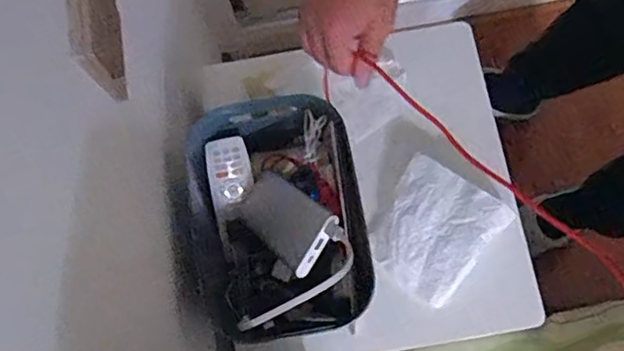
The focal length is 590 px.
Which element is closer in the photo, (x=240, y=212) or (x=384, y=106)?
(x=240, y=212)

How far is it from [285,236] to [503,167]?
318 millimetres

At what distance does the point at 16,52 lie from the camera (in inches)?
39.44

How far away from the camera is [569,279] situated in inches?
45.52

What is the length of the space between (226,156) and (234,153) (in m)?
0.011

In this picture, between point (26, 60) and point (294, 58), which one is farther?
point (26, 60)

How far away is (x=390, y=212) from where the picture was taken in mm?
751

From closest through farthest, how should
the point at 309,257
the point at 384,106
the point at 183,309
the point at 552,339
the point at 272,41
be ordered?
the point at 309,257 < the point at 183,309 < the point at 384,106 < the point at 552,339 < the point at 272,41

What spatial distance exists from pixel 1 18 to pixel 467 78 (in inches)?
30.03

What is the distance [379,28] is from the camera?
51.4cm

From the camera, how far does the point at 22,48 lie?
100.7 cm

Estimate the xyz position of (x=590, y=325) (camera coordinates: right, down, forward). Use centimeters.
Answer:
(43.5, 23.5, 92.5)

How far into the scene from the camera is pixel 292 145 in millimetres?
762

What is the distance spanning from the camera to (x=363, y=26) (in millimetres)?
508

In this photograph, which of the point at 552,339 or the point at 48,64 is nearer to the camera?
the point at 552,339

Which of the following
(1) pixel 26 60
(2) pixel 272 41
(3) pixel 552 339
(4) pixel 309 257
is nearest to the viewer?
(4) pixel 309 257

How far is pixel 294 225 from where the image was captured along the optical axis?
2.382 ft

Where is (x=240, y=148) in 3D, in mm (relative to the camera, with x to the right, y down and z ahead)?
(-85, -32, 702)

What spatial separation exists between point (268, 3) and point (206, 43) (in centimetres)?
17.1

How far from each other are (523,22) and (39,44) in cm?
104.6

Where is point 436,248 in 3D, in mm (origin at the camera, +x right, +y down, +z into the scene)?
(154, 90, 732)

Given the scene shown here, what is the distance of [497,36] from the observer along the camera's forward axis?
1.402m

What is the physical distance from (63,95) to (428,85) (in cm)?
69.0
